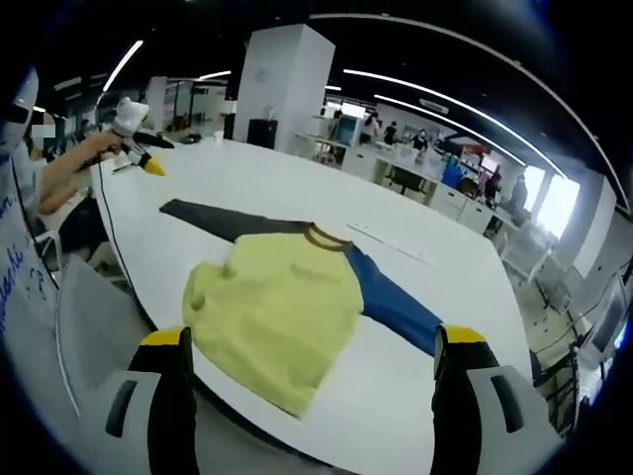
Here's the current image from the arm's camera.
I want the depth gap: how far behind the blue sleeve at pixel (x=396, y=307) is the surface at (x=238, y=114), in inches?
98.5
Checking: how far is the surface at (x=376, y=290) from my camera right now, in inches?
17.0
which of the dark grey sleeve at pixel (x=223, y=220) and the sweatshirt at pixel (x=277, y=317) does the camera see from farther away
dark grey sleeve
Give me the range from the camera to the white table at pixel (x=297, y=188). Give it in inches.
33.2
